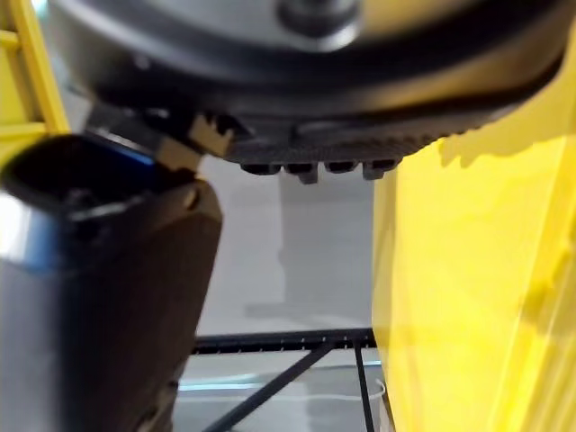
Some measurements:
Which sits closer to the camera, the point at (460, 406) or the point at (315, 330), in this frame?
point at (460, 406)
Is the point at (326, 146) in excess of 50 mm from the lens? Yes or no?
yes
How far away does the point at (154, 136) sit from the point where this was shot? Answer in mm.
53
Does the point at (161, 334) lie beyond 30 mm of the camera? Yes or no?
yes
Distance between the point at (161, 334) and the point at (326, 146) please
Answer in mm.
61
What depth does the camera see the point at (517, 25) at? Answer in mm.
42
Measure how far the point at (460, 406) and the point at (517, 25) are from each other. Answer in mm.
258
